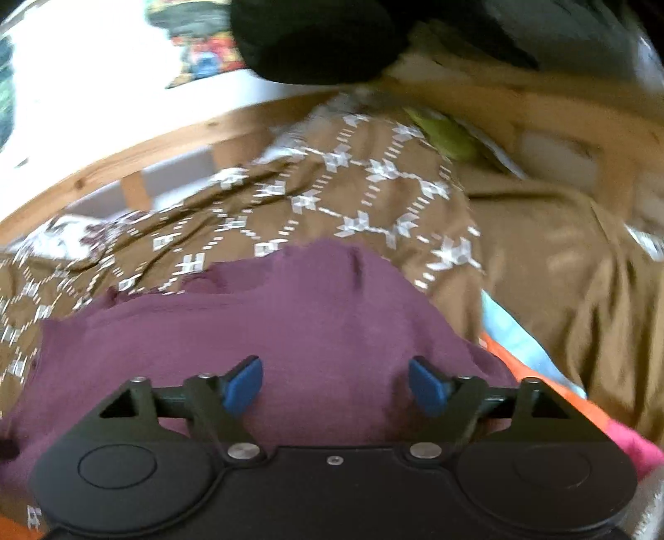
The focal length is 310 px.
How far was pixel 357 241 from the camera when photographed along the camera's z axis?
0.307m

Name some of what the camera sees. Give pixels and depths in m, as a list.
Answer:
- black mass (315, 37): 0.272 m
- olive bedspread (356, 195): 0.341 m

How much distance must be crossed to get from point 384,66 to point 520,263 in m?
0.306

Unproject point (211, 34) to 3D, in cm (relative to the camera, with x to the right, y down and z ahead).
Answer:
(-25.3, -51.0, 43.4)

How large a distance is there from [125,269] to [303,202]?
251mm

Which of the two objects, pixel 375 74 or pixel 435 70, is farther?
pixel 435 70

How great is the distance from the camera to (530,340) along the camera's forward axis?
0.172 metres

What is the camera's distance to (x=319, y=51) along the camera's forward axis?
29.2 cm

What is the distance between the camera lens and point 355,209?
337 millimetres

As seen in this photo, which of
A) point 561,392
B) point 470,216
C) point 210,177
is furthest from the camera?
point 210,177

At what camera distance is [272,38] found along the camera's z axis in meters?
0.273

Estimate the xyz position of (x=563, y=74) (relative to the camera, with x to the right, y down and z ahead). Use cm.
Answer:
(25.9, -24.1, 21.8)

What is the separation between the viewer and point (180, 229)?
369mm

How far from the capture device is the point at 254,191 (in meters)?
0.386

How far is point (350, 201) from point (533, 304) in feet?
0.751

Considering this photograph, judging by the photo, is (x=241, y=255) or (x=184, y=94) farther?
(x=184, y=94)

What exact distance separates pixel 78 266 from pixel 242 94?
17.79 inches

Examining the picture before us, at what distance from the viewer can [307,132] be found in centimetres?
45.6
